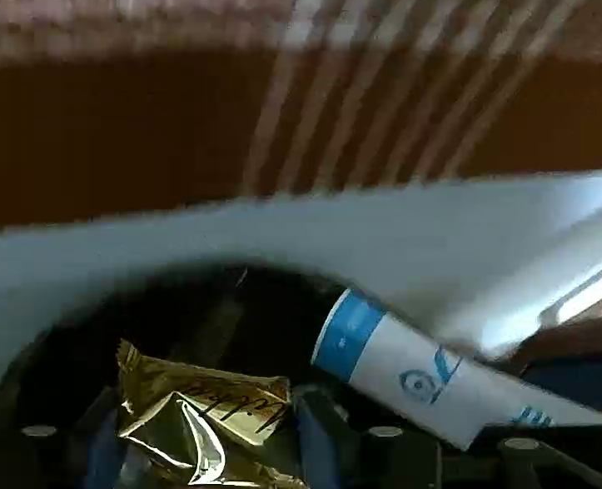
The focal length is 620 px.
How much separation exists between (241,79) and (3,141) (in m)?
0.07

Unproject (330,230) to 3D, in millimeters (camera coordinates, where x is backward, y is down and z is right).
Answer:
(-359, -8, 17)

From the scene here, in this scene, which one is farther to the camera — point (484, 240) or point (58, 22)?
point (484, 240)

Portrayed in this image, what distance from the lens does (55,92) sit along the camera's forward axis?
14.2cm

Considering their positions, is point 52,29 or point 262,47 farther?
point 262,47

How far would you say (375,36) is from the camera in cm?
15.9

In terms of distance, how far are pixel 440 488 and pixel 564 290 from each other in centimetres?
64.8

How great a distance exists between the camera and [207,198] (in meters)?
0.20

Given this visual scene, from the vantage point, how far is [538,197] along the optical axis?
0.41 metres

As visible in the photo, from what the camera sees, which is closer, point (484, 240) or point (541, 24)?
point (541, 24)

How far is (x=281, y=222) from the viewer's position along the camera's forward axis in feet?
1.11

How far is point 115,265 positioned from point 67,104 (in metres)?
0.19

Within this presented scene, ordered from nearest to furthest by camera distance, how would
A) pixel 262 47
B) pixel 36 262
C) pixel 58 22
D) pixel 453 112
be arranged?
pixel 58 22 < pixel 262 47 < pixel 453 112 < pixel 36 262

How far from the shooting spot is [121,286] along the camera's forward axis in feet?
1.11

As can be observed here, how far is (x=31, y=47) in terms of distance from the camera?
0.13 m

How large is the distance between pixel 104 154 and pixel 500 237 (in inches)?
13.76

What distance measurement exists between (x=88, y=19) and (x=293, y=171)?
94 millimetres

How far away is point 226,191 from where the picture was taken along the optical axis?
0.20 meters

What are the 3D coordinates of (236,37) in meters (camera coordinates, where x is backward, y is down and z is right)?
(-0.146, -0.051, -0.015)

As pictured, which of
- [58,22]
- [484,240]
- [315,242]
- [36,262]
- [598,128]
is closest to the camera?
[58,22]

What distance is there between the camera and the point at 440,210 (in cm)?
38.1

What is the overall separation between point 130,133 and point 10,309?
22.2 centimetres

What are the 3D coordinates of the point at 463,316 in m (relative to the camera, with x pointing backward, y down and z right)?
(-0.616, 0.072, 0.166)
